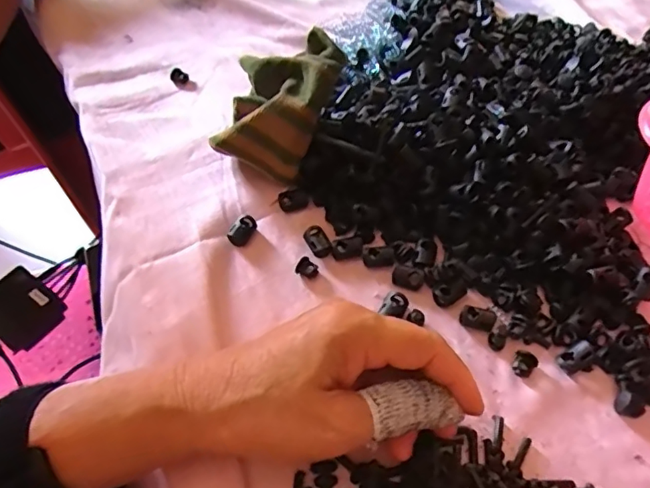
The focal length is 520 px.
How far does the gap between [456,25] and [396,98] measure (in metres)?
0.11

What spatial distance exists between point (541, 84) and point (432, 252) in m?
0.17

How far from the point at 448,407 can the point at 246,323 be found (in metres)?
0.13

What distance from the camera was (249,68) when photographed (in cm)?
37.5

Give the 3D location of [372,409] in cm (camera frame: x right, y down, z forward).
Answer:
(2.1, 7.4, 23.5)

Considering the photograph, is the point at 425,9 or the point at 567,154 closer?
the point at 567,154

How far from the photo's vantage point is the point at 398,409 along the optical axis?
0.783ft

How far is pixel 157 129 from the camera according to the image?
403 mm

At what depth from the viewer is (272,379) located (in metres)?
0.23

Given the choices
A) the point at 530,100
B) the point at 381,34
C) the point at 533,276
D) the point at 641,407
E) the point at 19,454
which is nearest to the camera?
the point at 19,454

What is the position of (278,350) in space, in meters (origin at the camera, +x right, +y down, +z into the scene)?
(-0.021, 0.049, 0.239)

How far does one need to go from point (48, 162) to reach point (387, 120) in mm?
508

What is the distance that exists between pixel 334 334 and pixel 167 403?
0.260 feet

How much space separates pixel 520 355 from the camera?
0.30m

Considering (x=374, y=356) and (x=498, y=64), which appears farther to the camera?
(x=498, y=64)

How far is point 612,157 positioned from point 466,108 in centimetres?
11.2

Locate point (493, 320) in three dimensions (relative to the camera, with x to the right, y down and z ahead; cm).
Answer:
(10.0, 4.5, 30.9)

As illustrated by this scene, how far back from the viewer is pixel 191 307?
309mm

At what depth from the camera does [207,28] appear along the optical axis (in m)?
0.47

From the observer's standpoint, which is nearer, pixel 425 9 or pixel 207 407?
pixel 207 407

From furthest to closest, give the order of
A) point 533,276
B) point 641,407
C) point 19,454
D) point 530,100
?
point 530,100, point 533,276, point 641,407, point 19,454

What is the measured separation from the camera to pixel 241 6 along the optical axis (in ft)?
1.60

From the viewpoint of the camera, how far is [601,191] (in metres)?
0.37
